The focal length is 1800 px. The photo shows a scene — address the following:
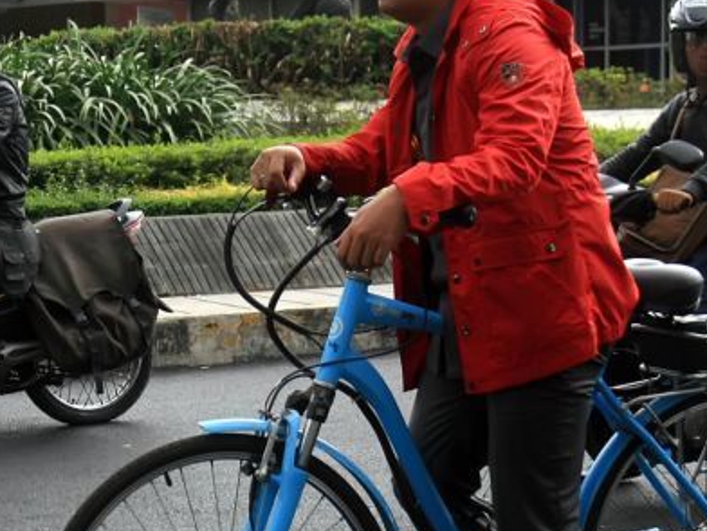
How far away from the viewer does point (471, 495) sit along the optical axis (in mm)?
3610

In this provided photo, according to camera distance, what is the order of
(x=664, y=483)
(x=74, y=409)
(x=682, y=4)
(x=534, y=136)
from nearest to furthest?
(x=534, y=136) < (x=664, y=483) < (x=682, y=4) < (x=74, y=409)

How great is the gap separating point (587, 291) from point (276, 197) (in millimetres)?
607

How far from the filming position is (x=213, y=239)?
1091 cm

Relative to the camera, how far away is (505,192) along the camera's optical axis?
310 centimetres

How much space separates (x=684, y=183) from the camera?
5983 mm

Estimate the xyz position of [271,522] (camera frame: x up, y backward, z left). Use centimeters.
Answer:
(-46, -319, 15)

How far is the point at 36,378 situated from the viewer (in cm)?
752

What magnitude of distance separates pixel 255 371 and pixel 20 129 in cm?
228

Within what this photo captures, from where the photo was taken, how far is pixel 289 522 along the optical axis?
3211 mm

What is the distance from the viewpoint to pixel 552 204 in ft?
10.8

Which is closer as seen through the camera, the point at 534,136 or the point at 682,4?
the point at 534,136

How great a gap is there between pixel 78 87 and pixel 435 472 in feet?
35.8

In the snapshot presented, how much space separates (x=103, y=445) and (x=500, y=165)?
4378 mm

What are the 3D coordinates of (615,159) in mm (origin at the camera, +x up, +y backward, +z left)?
(359, -6208, -894)

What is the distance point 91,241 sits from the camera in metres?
7.68

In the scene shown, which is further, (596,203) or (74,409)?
(74,409)

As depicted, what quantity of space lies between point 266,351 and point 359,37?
854 cm

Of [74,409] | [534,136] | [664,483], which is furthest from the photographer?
[74,409]

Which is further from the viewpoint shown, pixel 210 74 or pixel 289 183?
pixel 210 74

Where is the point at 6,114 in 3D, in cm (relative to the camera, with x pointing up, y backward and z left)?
(62, -733, 142)

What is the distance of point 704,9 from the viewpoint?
604cm

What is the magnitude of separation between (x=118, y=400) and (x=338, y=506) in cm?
462
